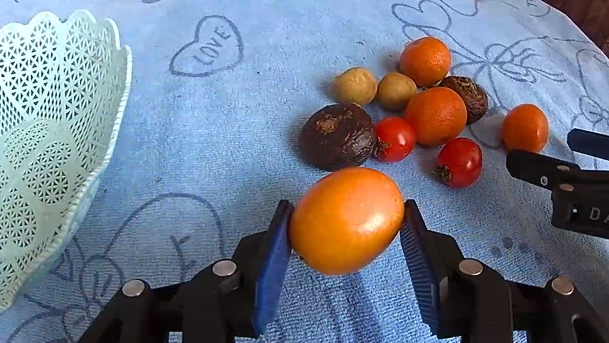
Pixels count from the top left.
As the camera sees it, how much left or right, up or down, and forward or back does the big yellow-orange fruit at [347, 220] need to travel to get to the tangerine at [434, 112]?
right 5.2 cm, up 4.0 cm, forward 7.8 cm
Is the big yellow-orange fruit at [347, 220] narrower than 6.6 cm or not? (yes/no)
yes
